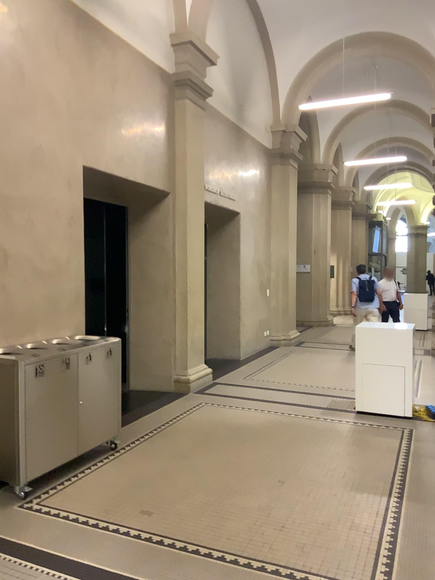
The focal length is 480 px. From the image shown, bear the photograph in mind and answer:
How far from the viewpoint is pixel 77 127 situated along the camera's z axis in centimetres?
472

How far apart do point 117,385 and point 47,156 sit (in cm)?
217

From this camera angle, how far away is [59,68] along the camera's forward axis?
4.52m

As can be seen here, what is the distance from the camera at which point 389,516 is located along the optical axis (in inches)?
123

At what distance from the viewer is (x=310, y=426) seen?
196 inches

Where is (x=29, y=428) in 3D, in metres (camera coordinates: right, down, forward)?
(-1.35, 1.05, 3.48)

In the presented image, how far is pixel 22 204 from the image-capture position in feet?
13.4

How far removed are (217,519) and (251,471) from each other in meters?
0.79

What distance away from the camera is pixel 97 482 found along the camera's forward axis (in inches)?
144

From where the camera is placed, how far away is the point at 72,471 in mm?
3857

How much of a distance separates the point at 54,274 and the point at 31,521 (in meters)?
2.12

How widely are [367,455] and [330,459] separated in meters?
0.34

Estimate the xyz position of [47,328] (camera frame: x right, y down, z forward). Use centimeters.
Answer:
(-153, 41, 437)

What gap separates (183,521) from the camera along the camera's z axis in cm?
310

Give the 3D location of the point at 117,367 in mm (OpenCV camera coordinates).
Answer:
(-905, 764, 4414)

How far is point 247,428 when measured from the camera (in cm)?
492

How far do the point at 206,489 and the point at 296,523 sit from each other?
2.51 feet
